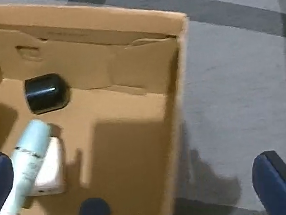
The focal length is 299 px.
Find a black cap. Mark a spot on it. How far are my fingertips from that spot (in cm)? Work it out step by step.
Where the fingertips would meet: pixel (137, 151), depth ~ 12.9 cm
Black cap: pixel (44, 91), depth ~ 29.1 cm
Forward = object depth - fingertip depth = 29.1 - 12.9 = 16.2 cm
Right of the fingertips ~ -9.3 cm
Down from the fingertips ~ -1.4 cm
Straight-line distance = sqrt(forward**2 + right**2 + down**2) = sqrt(16.2**2 + (-9.3)**2 + (-1.4)**2) = 18.7 cm
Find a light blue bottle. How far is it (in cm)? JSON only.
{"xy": [29, 159], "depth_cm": 23.2}
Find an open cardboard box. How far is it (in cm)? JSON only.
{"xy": [73, 14], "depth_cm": 24.8}
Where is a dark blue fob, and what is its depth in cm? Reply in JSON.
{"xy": [94, 213], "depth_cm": 24.2}
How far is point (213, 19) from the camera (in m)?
0.407
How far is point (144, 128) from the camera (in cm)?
29.8
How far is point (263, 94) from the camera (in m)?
0.327
